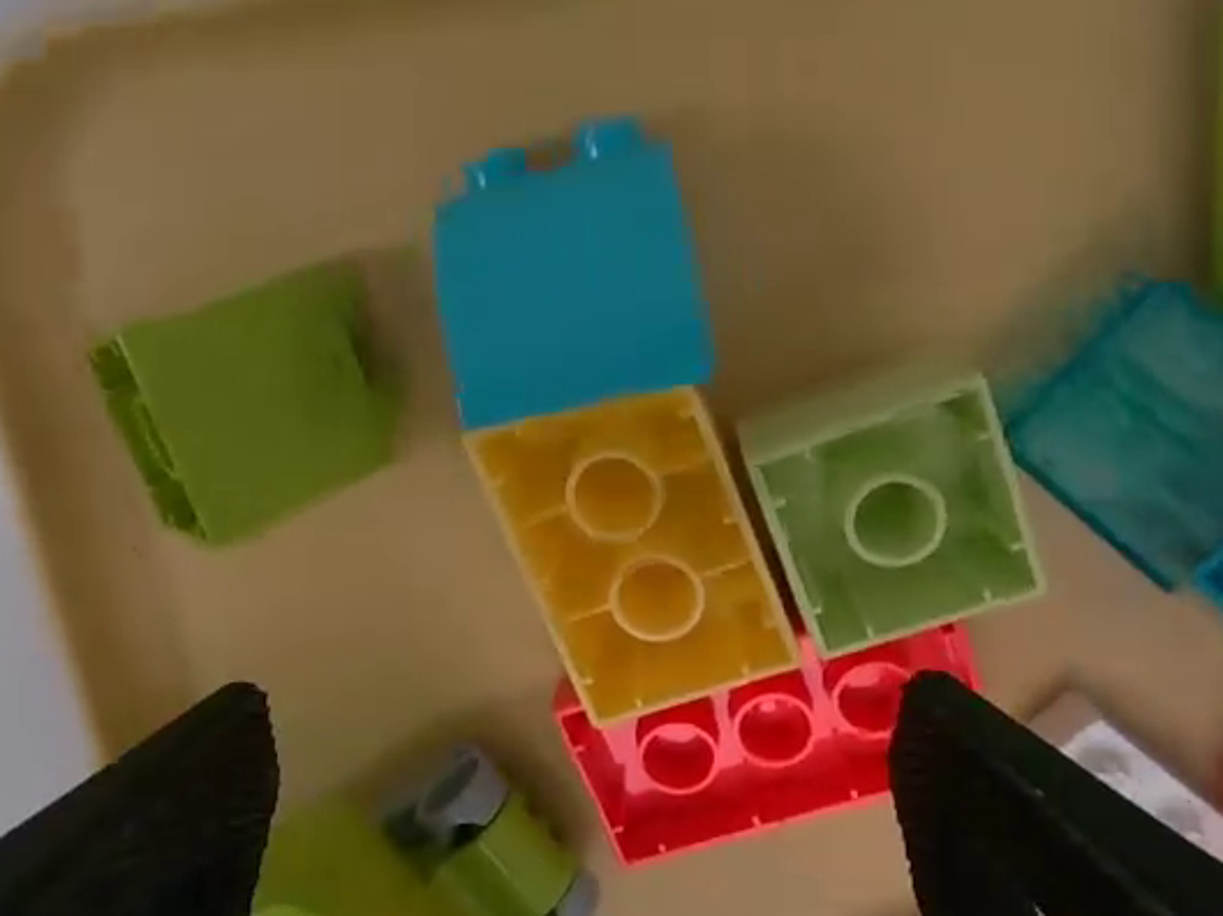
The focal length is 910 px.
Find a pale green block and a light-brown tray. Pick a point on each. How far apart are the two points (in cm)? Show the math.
Pale green block: at (833, 479), depth ≈ 12.9 cm
Light-brown tray: at (287, 45), depth ≈ 14.1 cm
Gap across the image ≈ 10.6 cm
Depth gap = 14.1 − 12.9 = 1.2 cm
Distance = √(gap across the image² + depth gap²) = √(10.6² + 1.2²) = 10.7 cm
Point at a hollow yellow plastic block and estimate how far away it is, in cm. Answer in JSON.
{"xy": [606, 493], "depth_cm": 13.1}
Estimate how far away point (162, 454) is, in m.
0.130
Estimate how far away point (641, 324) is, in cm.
11.5
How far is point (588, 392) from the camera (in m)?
0.115
